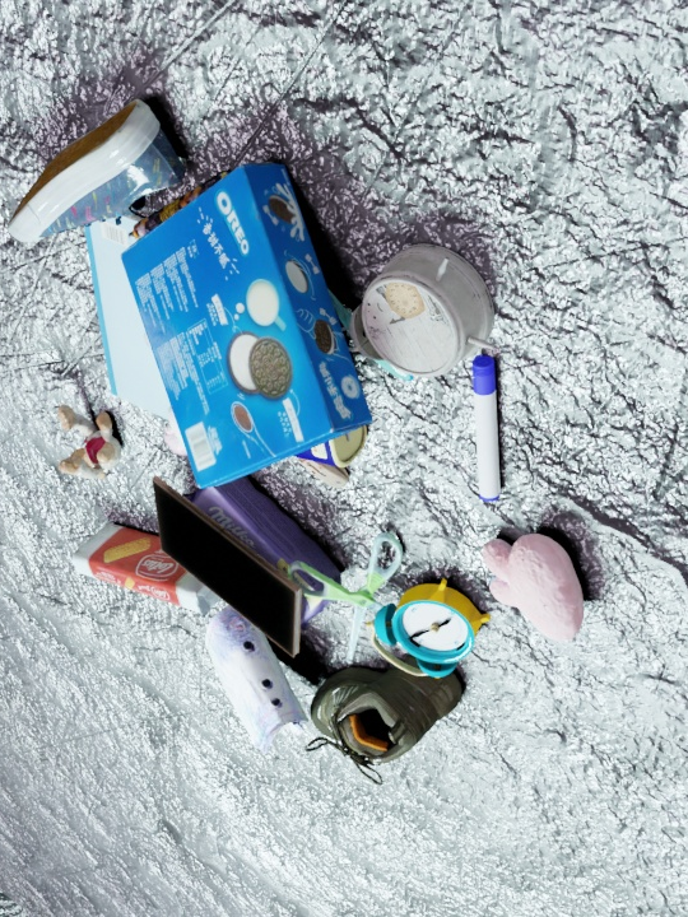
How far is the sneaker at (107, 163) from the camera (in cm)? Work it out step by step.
Edge pixels: (8, 230), (166, 136)
Real span across the view ~ 17.4 cm
Apparent span = sqrt((166 - 8)**2 + (230 - 136)**2) = 184 px
Focal length ~ 1170 px
Distance from the camera = focal length * real span / apparent span = 1170 * 17.4 / 184 = 110.6 cm
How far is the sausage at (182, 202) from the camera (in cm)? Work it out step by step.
Edge pixels: (130, 235), (219, 173)
Real span across the view ~ 10.0 cm
Apparent span = sqrt((219 - 130)**2 + (235 - 173)**2) = 108 px
Distance from the camera = focal length * real span / apparent span = 1170 * 10.0 / 108 = 108.3 cm
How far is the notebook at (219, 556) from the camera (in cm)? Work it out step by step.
Edge pixels: (154, 498), (301, 622)
Real span across the view ~ 20.9 cm
Apparent span = sqrt((301 - 154)**2 + (622 - 498)**2) = 192 px
Distance from the camera = focal length * real span / apparent span = 1170 * 20.9 / 192 = 127.4 cm
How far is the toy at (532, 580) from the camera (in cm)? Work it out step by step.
Edge pixels: (546, 535), (546, 637)
Real span across the view ~ 9.2 cm
Apparent span = 637 - 535 = 102 px
Distance from the camera = focal length * real span / apparent span = 1170 * 9.2 / 102 = 105.5 cm
